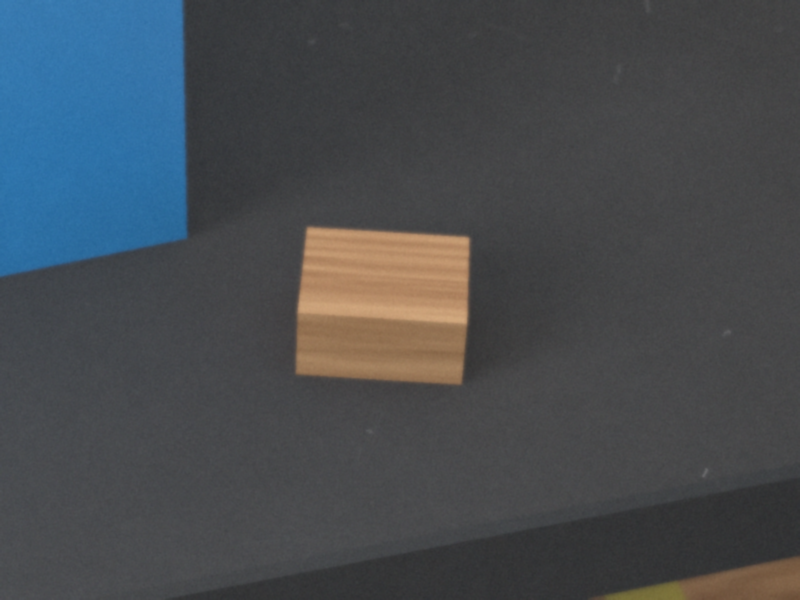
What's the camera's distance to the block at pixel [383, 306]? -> about 464 millimetres
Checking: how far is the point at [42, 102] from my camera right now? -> about 465 millimetres
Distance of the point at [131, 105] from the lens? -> about 474 millimetres
